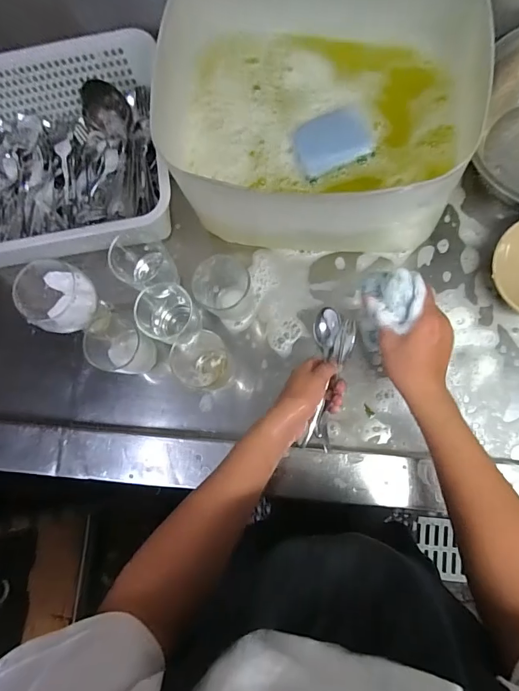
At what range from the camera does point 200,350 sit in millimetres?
635

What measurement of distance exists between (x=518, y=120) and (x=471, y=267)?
0.759ft

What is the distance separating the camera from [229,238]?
64.4 cm

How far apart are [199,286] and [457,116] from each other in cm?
39.8

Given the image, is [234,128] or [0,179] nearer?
[234,128]

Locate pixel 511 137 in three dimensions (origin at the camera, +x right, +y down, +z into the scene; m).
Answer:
(0.372, -0.301, 0.622)

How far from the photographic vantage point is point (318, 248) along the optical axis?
63.7 centimetres

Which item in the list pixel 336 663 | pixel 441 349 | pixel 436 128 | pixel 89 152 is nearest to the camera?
pixel 336 663

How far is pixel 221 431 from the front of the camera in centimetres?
63.3

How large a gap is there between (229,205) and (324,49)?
254 mm

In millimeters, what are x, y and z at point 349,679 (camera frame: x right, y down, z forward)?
(57, 214, 238)

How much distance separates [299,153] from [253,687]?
569mm

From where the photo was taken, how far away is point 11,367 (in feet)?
2.216

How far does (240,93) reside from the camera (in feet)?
2.036

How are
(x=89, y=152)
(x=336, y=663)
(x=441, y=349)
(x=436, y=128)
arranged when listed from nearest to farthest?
(x=336, y=663)
(x=441, y=349)
(x=436, y=128)
(x=89, y=152)

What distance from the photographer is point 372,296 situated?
490 millimetres

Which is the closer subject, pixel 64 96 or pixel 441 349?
pixel 441 349

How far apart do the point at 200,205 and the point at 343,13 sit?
1.069 feet

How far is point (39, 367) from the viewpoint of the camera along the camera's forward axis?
668mm

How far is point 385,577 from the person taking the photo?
31.4 cm

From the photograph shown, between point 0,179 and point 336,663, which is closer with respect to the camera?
point 336,663

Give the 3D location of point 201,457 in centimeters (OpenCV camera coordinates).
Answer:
(-8.2, 16.3, 58.9)

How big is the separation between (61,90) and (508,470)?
0.851m
